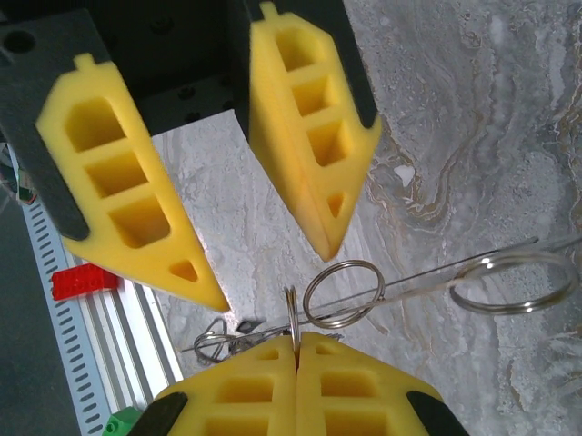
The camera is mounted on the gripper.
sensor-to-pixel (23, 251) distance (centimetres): 43.7
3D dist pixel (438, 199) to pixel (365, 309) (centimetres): 12.6
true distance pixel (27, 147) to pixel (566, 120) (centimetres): 41.1
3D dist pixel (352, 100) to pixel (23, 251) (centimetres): 49.6
